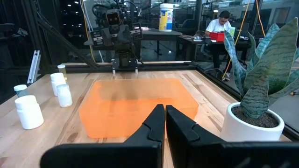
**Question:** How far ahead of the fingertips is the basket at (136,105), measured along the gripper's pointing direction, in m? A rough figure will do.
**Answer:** Still 0.31m.

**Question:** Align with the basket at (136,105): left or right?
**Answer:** Left, judging by the image.

